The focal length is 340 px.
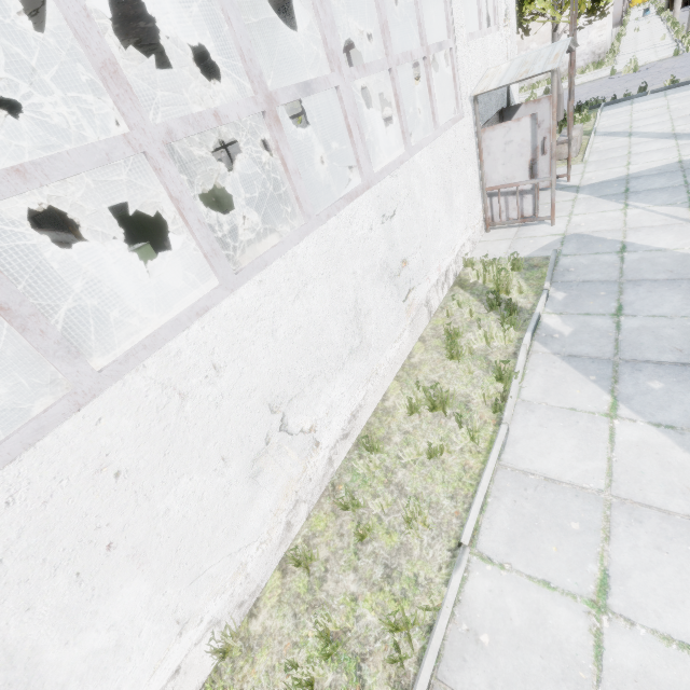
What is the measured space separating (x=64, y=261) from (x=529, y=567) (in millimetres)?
9371

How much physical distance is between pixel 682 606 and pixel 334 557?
2.84 meters

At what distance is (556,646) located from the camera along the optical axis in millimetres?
2604

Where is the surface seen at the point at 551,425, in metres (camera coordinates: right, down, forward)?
(2.39, 0.93, 3.99)

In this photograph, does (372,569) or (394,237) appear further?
(394,237)

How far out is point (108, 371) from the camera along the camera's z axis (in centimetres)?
234

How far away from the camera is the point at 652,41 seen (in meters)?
25.8

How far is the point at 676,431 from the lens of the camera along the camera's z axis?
11.6 feet

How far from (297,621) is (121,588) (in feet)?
5.43

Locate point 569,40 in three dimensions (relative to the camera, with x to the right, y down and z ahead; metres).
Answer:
(4.45, -6.03, 6.83)

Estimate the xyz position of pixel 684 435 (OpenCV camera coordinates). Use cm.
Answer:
(343, 91, 349)

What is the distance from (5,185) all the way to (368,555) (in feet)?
13.3

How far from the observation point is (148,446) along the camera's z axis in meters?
2.56

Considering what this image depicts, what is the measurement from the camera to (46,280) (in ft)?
23.1

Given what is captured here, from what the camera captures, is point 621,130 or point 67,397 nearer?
point 67,397

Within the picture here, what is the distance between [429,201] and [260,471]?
516 cm

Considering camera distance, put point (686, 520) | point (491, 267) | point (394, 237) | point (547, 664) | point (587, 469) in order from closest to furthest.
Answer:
point (547, 664) < point (686, 520) < point (587, 469) < point (394, 237) < point (491, 267)

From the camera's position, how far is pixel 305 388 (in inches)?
153

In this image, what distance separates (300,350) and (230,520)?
1.76 meters

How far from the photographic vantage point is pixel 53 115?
45.3 ft

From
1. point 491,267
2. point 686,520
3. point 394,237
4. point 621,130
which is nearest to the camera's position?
point 686,520

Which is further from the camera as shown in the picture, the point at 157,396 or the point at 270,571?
the point at 270,571

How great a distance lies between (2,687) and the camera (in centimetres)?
202
